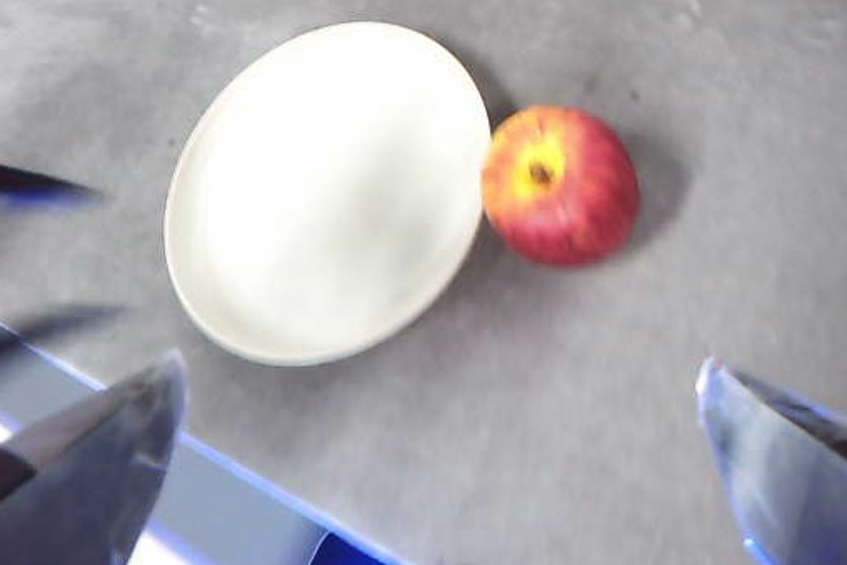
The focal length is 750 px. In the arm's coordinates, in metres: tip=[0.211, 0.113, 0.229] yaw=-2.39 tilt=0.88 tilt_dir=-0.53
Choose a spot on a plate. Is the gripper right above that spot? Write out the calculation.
Plate: pixel (327, 187)
Going straight down, the gripper lands at: (609, 514)
Offset right in the picture ≈ -0.148 m
Offset up in the picture ≈ 0.183 m
Picture right, in the arm's axes = (cos(yaw), sin(yaw)) = (cos(-2.39), sin(-2.39)) = (-0.731, -0.683)
Picture up, in the arm's axes = (-sin(yaw), cos(yaw)) = (0.683, -0.731)
Move = offset right × picture right + offset up × picture up = -0.148 × (-0.731, -0.683) + 0.183 × (0.683, -0.731) = (0.233, -0.033) m
Target = tip + move = (0.211, 0.113) + (0.233, -0.033) = (0.444, 0.080) m
Distance to move = √(0.233² + (-0.033)²) = 0.235 m
Lined up (within 0.02 m)? 0.235 ≥ 0.02, so no
